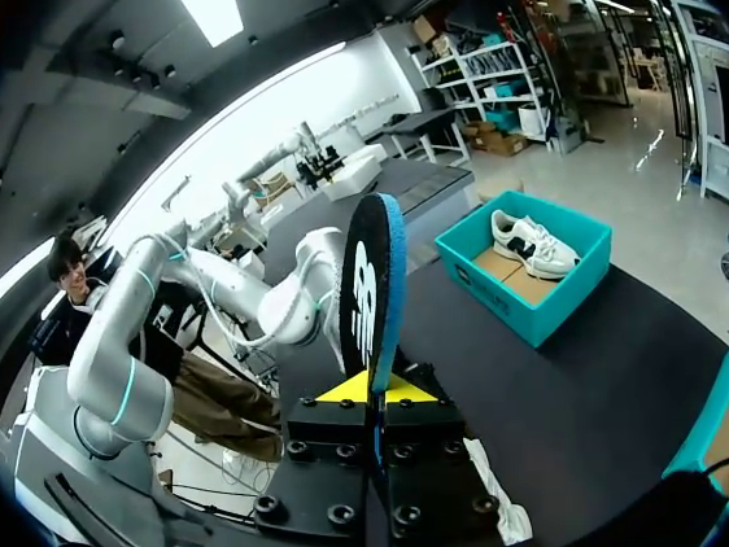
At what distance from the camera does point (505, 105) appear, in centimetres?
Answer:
298.2
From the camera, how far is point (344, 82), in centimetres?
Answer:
380.7
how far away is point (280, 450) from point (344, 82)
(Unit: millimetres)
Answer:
4997
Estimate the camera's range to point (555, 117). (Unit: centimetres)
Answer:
216.4
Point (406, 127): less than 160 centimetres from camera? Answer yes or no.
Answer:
no
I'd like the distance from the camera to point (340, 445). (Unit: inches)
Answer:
2.8
